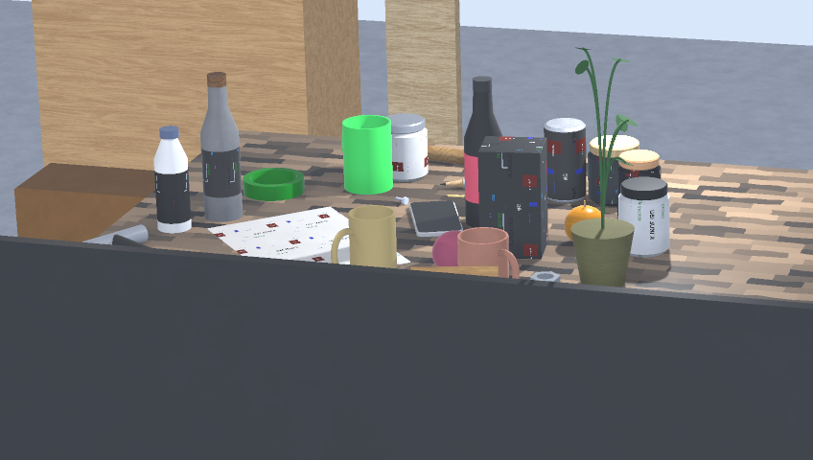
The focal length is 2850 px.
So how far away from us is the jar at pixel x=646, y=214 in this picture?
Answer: 4.22 m.
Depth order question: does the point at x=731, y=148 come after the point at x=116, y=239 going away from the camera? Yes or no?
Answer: Yes.
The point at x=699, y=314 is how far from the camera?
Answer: 3.67 m.
